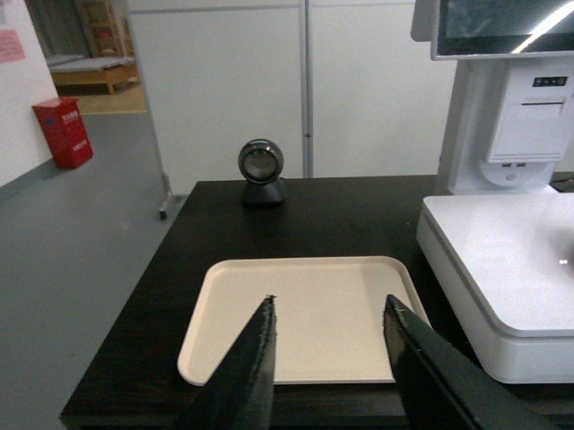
the spot at pixel (308, 249)/the spot at pixel (406, 377) farther from lens: The spot at pixel (308, 249).
distance from camera to the spot at pixel (124, 318): 49cm.
distance from camera to the spot at pixel (291, 248): 62cm.
